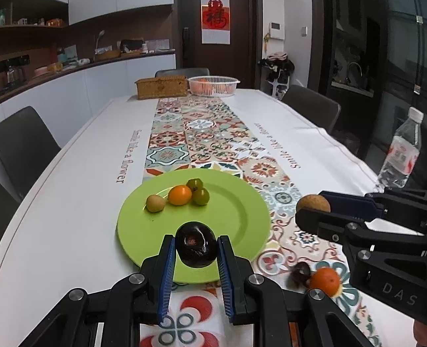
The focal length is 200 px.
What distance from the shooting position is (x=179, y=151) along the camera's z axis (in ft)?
1.546

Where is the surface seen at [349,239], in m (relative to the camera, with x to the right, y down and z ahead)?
(0.078, 0.035, 0.091)

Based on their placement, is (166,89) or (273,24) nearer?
(166,89)

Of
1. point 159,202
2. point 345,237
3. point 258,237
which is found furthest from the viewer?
point 159,202

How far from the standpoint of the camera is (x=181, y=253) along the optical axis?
0.343 ft

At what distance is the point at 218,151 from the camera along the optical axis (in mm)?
475

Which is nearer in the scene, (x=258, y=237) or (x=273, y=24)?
(x=258, y=237)

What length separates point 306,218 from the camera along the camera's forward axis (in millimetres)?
128

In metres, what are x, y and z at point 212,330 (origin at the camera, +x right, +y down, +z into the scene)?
(0.003, 0.160, 0.163)

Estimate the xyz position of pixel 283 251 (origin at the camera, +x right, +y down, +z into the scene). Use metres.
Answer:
(0.098, 0.104, 0.251)

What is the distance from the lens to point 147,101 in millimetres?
888

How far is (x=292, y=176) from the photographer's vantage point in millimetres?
402

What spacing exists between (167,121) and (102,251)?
1.636 feet

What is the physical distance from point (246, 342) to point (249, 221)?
16.4 centimetres

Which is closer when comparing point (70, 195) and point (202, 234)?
point (202, 234)

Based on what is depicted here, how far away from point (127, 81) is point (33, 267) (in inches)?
73.77

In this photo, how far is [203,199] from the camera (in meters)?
0.305

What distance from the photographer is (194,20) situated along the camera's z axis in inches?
71.52

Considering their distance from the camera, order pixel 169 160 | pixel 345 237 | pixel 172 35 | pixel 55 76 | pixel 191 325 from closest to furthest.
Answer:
pixel 345 237, pixel 191 325, pixel 169 160, pixel 55 76, pixel 172 35

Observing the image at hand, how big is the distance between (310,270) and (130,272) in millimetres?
222

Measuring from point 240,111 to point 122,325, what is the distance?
774 millimetres

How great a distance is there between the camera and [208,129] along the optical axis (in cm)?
58.6

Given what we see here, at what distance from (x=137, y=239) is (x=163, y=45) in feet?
6.821
